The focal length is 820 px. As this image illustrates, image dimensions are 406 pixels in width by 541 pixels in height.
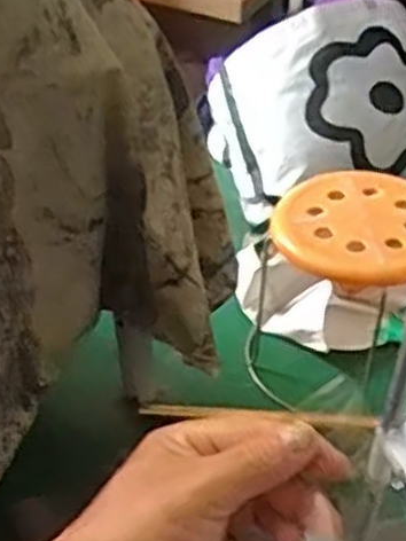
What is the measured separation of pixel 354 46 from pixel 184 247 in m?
0.640

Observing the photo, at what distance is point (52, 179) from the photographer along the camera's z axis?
2.500ft

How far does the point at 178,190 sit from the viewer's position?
0.852m

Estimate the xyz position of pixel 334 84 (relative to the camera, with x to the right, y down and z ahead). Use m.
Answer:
(0.199, -0.281, 1.336)

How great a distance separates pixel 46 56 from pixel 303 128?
2.273 feet

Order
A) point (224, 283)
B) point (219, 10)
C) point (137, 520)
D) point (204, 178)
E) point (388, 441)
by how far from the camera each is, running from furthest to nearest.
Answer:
point (219, 10) > point (224, 283) > point (204, 178) > point (388, 441) > point (137, 520)

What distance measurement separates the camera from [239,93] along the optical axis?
1384 mm

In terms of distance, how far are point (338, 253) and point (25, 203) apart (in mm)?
482

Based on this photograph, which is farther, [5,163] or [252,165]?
[252,165]

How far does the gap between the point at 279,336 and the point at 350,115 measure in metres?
0.357

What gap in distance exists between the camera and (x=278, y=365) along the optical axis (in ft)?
4.293

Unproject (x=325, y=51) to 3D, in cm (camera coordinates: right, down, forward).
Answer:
(18.5, -33.4, 134.8)

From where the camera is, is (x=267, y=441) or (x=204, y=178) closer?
(x=267, y=441)

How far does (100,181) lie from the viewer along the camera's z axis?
0.795 meters

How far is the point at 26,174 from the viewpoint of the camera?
2.427 ft

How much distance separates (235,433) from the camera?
1.250ft

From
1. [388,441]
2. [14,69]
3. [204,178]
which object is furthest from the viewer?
[204,178]

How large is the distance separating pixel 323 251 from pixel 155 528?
2.617ft

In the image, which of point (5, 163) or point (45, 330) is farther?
point (45, 330)

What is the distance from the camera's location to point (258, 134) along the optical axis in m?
1.357

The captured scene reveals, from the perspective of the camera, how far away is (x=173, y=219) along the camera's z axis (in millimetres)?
841

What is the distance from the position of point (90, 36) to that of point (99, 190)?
14.0 centimetres

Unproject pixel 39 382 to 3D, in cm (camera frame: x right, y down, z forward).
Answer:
(-17.6, 11.9, 86.8)
